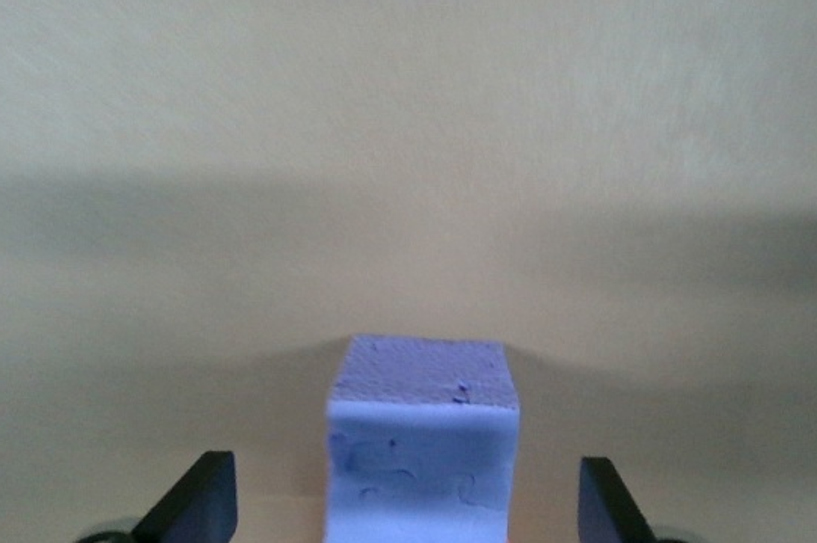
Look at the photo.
The purple block sits 0.8 cm from the gripper's fingertips.
